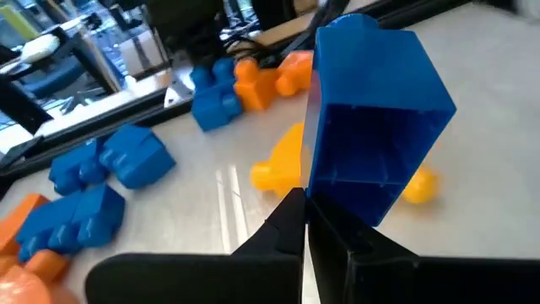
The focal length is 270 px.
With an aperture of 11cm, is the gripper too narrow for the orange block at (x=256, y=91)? no
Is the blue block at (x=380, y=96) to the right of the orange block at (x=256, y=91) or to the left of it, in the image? right
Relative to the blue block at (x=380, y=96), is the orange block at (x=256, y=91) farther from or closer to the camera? farther
